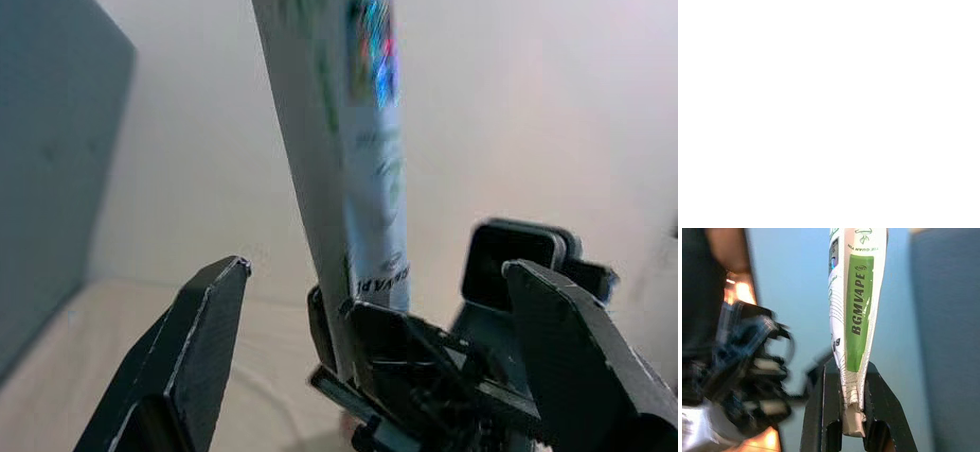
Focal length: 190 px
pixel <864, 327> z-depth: 8 centimeters.
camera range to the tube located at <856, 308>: 8 centimeters.
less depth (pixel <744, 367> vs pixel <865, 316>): Pixel <865, 316>.
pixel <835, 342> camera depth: 8 centimeters.
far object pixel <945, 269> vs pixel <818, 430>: Pixel <945, 269>.
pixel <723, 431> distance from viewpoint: 16 centimeters.
